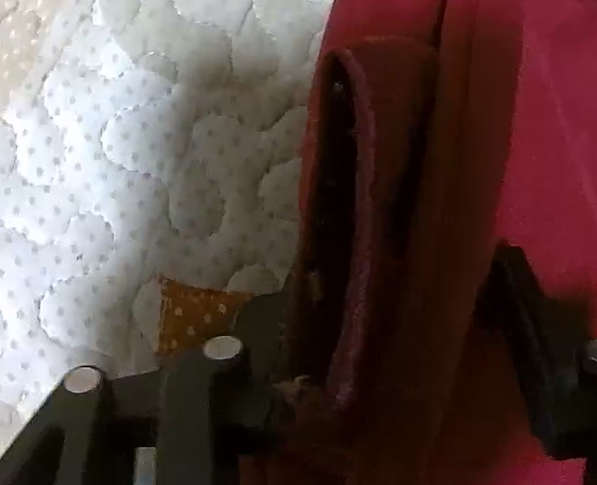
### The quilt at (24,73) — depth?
From where the picture was taken, the quilt at (24,73) is about 11.1 cm away.

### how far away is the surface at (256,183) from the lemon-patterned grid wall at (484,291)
I can't find the lemon-patterned grid wall in this picture.

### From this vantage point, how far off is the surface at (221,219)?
The surface at (221,219) has a depth from the camera of 12.5 cm.

